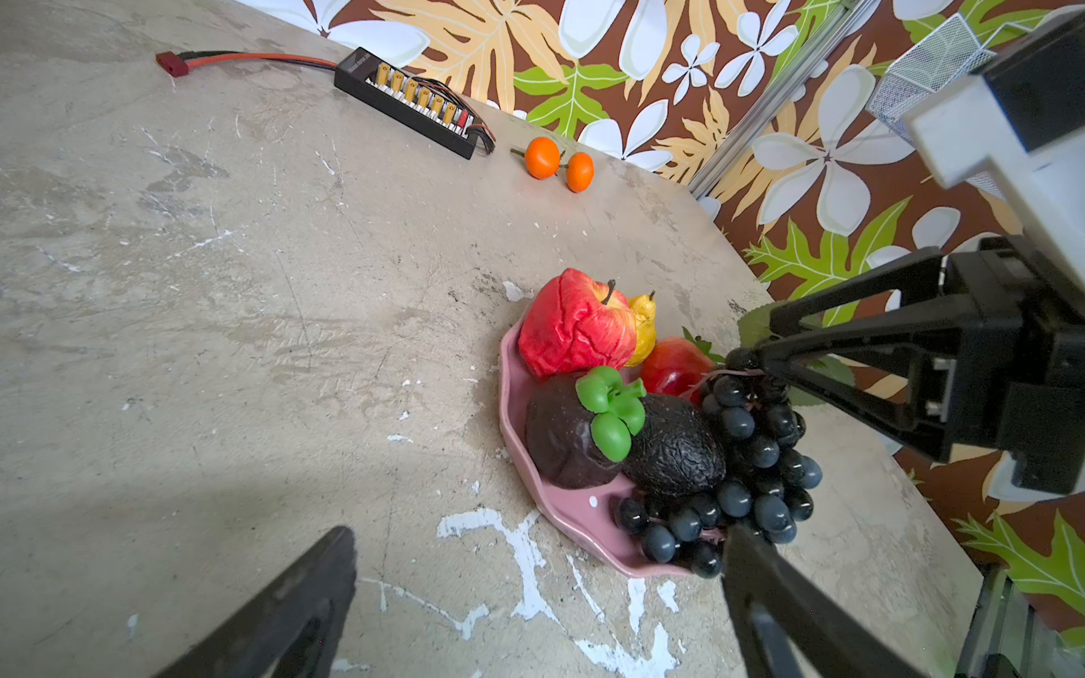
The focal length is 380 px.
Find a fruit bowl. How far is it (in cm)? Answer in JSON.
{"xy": [578, 509], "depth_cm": 22.2}
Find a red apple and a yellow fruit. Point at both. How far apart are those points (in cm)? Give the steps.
Red apple: at (578, 333), depth ~ 22.5 cm
Yellow fruit: at (646, 312), depth ~ 27.7 cm
Offset across the image ~ 5.7 cm
Depth offset = 27.7 - 22.5 = 5.2 cm
Straight-line distance = sqrt(offset across the image**2 + depth offset**2) = sqrt(5.7**2 + 5.2**2) = 7.7 cm
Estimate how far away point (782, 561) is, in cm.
8.1
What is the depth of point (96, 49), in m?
0.25
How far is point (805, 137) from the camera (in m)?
0.70
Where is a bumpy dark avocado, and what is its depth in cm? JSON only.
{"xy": [676, 455], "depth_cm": 22.2}
